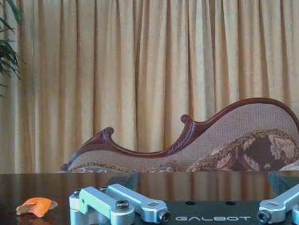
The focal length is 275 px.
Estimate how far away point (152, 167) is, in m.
1.802
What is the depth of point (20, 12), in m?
2.532
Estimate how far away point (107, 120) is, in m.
2.532
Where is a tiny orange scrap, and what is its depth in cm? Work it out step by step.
Location: (36, 207)
Endpoints: (36, 197), (36, 217)
Apparent size = 217 - 197 = 20 px
True size ~ 3.2 cm
Distance from the camera = focal length * true size / apparent size = 275 * 3.2 / 20 = 44.0 cm
